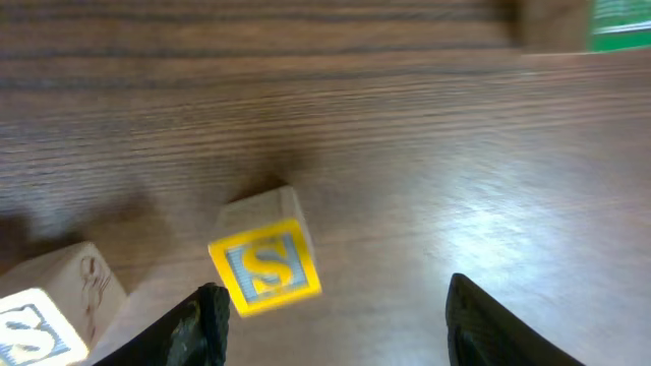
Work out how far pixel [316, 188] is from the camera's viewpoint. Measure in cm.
Roughly 13.6 cm.
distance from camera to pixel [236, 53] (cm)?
Roughly 11.6 cm.
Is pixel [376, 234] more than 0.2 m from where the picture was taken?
Nope.
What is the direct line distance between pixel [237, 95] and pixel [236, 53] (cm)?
Roughly 1.4 cm.
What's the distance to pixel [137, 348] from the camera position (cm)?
Roughly 6.0 cm.
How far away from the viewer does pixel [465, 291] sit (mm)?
Roughly 85 mm.
